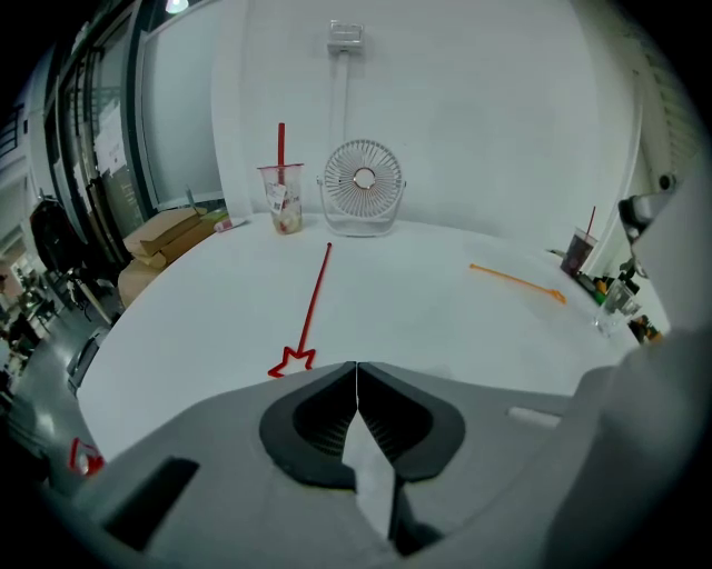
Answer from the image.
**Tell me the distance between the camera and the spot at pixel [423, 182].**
approximately 441 millimeters

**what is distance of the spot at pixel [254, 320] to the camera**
approximately 171 millimeters

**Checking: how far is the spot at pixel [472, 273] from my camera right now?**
approximately 258 millimeters

